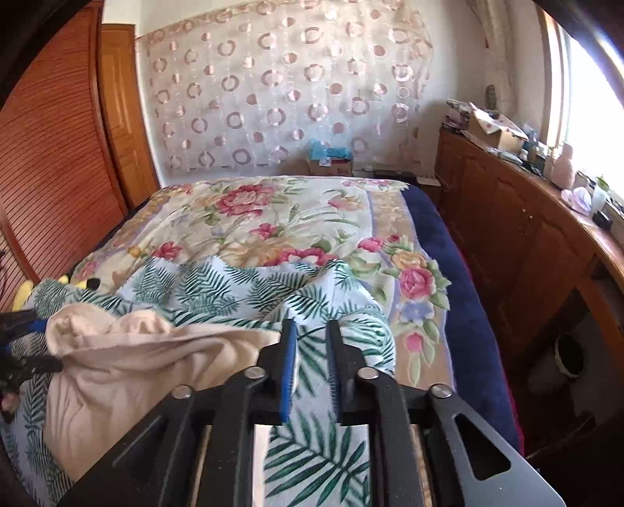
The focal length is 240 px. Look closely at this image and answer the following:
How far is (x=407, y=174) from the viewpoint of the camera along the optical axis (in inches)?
62.78

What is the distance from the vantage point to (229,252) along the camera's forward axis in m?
0.695

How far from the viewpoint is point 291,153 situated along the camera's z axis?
1648 mm

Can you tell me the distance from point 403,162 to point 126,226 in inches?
69.85

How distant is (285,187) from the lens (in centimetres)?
106.4

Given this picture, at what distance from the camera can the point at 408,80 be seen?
3.821ft

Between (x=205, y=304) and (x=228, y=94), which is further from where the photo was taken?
(x=228, y=94)

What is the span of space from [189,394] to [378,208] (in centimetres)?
93.9

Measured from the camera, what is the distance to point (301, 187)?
1.054 meters

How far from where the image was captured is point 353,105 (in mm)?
1376

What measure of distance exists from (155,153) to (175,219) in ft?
4.386

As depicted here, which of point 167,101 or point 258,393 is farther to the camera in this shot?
point 167,101

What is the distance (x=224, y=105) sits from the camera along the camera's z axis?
1.403 m

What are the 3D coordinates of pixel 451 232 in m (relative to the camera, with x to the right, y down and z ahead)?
(0.958, -0.239, 1.438)

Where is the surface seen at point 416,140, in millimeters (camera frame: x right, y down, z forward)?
(768, -913, 1460)

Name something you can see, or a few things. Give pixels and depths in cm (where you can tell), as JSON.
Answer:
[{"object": "slatted wooden wardrobe", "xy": [51, 164]}, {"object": "yellow plush toy", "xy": [23, 291]}, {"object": "floral quilt", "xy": [254, 218], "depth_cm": 85.7}, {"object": "sheet", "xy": [312, 449]}, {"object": "garment", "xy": [129, 371]}, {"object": "wooden cabinet", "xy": [507, 218], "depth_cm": 85.1}]

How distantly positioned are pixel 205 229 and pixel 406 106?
1.496 metres

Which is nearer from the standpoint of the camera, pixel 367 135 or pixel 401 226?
pixel 401 226
